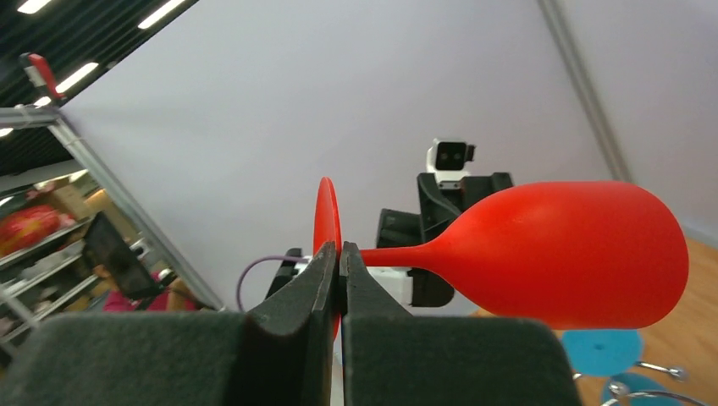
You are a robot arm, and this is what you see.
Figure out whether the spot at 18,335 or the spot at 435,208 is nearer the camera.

The spot at 435,208 sits closer.

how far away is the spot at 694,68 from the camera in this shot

Maybe 55.7 centimetres.

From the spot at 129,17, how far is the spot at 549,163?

approx 336.4 centimetres

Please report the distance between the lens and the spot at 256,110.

The camera is 81.3 centimetres from the spot at 256,110.

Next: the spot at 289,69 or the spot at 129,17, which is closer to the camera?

The spot at 289,69, I think.

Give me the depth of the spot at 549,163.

That's 86.2 centimetres.

